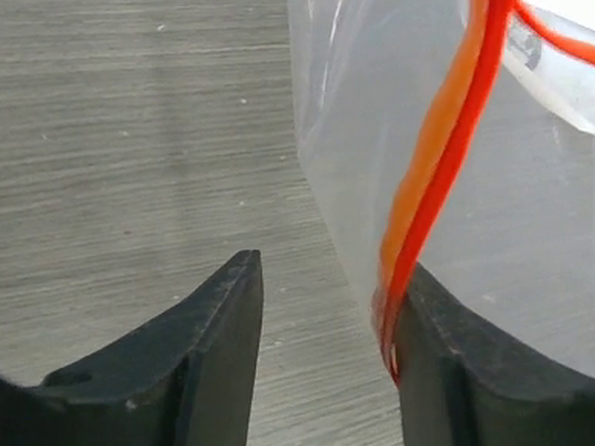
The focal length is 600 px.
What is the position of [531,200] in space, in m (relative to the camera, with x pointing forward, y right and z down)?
(0.361, 0.144, -0.014)

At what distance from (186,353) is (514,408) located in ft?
0.156

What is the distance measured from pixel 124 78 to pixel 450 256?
19.9cm

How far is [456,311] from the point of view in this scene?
0.104 metres

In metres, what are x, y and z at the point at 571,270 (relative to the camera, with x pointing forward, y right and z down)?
(0.368, 0.172, 0.030)

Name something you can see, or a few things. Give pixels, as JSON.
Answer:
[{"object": "zipper strip", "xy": [450, 135]}]

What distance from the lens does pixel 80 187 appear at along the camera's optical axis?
0.284 metres

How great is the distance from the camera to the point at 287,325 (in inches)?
12.29

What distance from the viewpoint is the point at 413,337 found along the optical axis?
11.5 cm

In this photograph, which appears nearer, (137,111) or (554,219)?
(137,111)

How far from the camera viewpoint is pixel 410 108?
0.338 meters

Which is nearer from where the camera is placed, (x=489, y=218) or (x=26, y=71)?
(x=26, y=71)

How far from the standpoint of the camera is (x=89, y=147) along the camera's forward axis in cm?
28.6

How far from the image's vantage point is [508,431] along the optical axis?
0.062 meters

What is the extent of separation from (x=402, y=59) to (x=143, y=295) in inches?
7.49

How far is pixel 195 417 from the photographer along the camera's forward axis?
3.61 inches

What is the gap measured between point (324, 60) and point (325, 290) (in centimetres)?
12.4

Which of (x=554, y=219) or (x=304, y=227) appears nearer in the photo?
(x=304, y=227)
